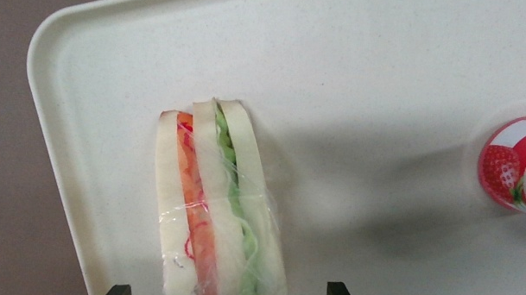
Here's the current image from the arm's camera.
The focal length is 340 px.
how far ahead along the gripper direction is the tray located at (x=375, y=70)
The axial distance from the jaws to the tray located at (x=375, y=70) is 24 mm.
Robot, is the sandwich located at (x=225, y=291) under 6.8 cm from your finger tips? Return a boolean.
true
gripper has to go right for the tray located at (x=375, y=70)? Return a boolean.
true
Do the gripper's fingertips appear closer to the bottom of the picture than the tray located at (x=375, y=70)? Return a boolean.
True.
